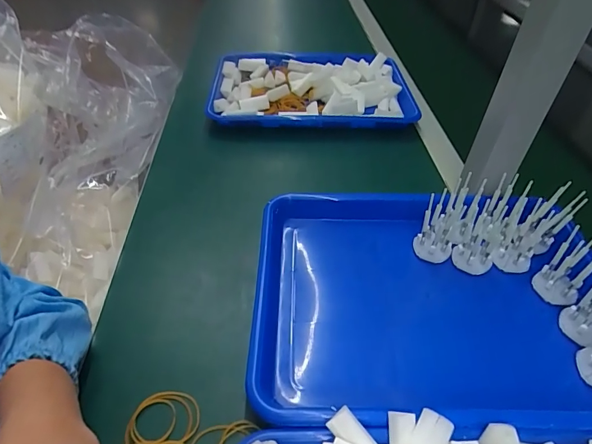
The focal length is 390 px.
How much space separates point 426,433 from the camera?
255mm

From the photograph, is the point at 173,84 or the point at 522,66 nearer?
the point at 522,66

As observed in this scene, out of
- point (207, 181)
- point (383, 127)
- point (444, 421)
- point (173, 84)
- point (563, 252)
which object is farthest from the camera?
point (173, 84)

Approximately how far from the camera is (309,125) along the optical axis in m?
0.602

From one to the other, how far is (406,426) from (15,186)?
51.5cm

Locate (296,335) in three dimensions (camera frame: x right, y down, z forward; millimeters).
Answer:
(0, 100, 346)

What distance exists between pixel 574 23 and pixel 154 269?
1.531 ft

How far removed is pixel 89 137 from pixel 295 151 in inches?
12.59

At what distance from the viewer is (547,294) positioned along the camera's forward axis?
37.6 centimetres

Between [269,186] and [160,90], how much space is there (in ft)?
0.918

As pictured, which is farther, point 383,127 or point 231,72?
point 231,72

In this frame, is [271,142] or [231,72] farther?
[231,72]

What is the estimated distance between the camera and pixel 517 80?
39.6cm

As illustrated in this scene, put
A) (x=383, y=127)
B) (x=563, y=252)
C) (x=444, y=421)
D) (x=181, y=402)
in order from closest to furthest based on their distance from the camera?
(x=444, y=421) < (x=181, y=402) < (x=563, y=252) < (x=383, y=127)

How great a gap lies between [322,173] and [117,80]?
0.326 meters

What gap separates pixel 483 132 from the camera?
447 mm

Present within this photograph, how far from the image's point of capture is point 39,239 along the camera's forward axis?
1.693 feet

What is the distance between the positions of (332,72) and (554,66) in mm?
396

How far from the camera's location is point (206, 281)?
1.407 ft

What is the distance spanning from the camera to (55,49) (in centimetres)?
58.3

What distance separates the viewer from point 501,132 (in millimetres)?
421

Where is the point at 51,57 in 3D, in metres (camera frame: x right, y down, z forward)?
(-0.369, -0.248, 0.594)

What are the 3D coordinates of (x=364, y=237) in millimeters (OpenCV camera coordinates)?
(77, 17, 444)
